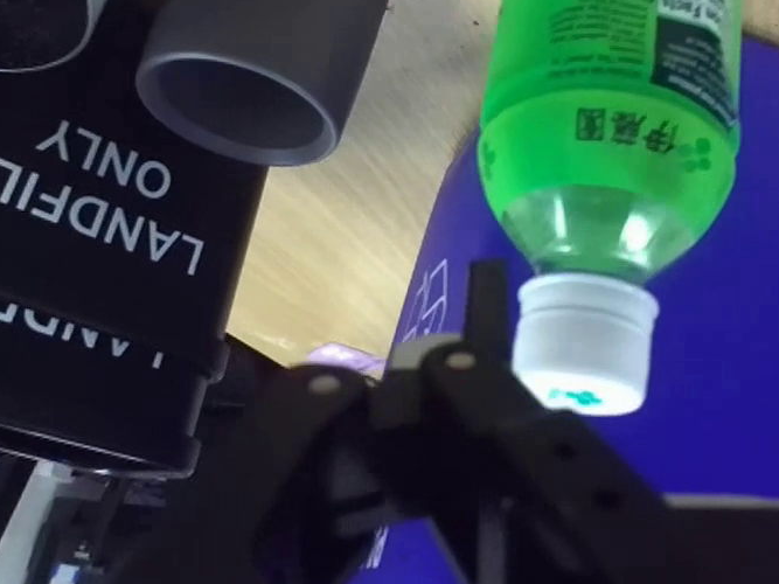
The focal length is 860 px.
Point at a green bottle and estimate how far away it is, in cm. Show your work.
Pixel: (612, 92)
Endpoints: (487, 88), (736, 101)
Size in pixels = sqrt((736 - 487)^2 + (101 - 88)^2) = 249 px
Actual size: about 6.1 cm
Depth = focal length * actual size / size in pixels = 860 * 6.1 / 249 = 21.1 cm
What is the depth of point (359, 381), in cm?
11.7
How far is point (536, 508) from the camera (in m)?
0.09
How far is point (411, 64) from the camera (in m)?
0.45
